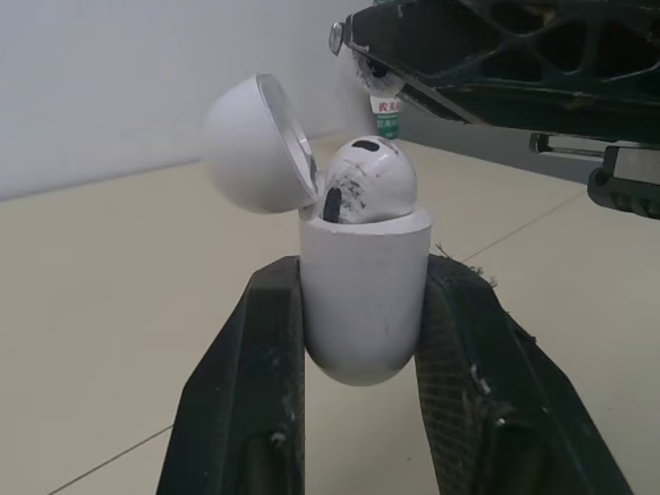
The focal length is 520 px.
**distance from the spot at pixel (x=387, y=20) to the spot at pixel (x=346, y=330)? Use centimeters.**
approx. 5 cm

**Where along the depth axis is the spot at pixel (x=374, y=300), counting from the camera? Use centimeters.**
approx. 8 cm

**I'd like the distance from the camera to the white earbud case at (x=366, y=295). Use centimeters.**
approx. 8 cm

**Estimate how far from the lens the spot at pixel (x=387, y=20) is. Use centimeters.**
approx. 7 cm

